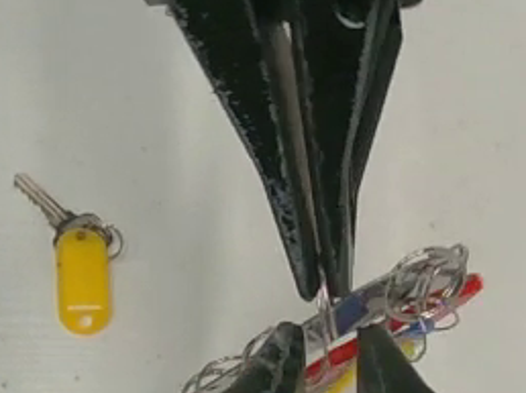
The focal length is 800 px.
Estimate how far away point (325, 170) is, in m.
0.181
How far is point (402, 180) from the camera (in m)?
0.448
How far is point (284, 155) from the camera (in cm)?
17.9
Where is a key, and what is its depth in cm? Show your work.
Pixel: (88, 241)
Endpoints: (55, 254), (119, 232)
Size in pixels = √((119 - 55)² + (254 - 232)²) = 68 px
Actual size ≈ 3.1 cm
Depth = focal length · actual size / size in pixels = 800 · 3.1 / 68 = 36.5 cm
